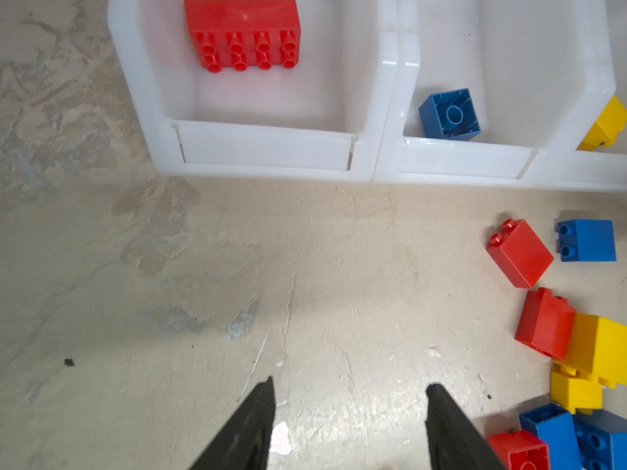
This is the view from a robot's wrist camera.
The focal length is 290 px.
In a horizontally flipped copy of this photo, is the blue brick seen at (x=549, y=423) to the left or right of the blue lego seen at (x=448, y=113)?

Left

Rotating the picture 90 degrees counterclockwise, which would sit farther right, the blue lego seen at (x=448, y=113) or the yellow brick seen at (x=600, y=344)?

The yellow brick

Scanning the image from left to right, is the yellow brick seen at (x=600, y=344) passed before the blue lego seen at (x=448, y=113)?

No

Is there more horizontal room between the blue brick seen at (x=549, y=423) and the left edge of the photo than between it and the right edge?

Yes

